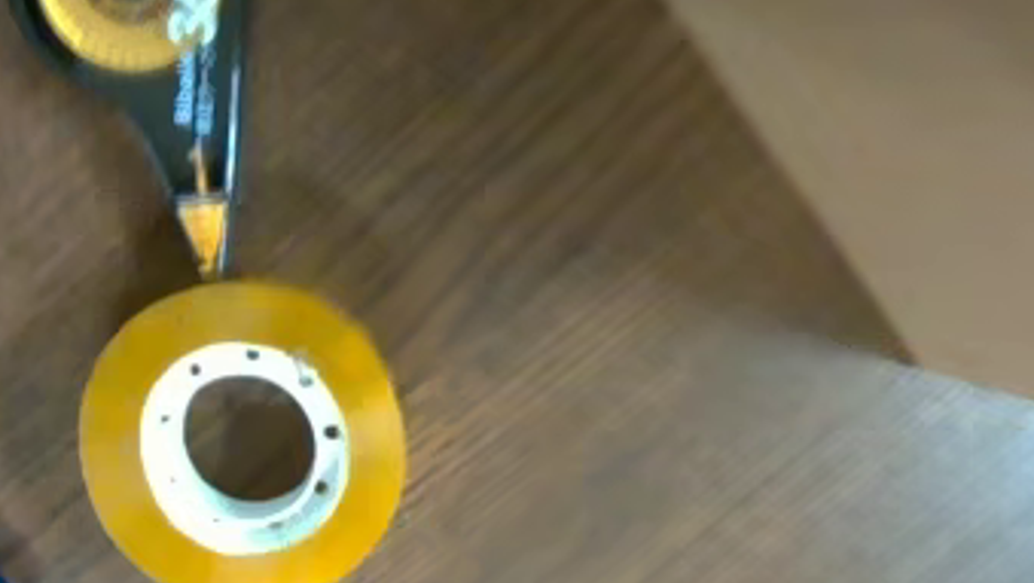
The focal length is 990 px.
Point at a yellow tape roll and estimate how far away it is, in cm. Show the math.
Pixel: (236, 550)
Edges: (80, 445), (404, 445)
Apparent span = 404 − 80 = 324 px
True span ≈ 5.3 cm
Distance = focal length × true span / apparent span = 990 × 5.3 / 324 = 16.2 cm
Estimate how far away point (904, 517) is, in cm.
20.8
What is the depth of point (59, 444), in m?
0.180
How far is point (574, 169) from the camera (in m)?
0.185
